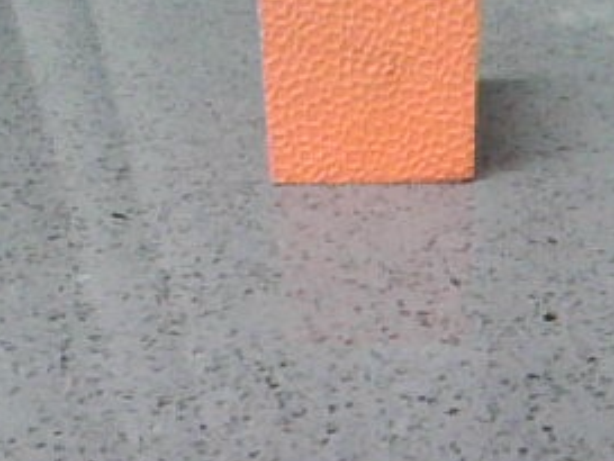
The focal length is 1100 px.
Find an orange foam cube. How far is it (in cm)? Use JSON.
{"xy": [365, 1], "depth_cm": 29.6}
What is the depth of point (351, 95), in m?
0.31
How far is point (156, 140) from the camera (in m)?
0.36
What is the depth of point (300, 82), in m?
0.31
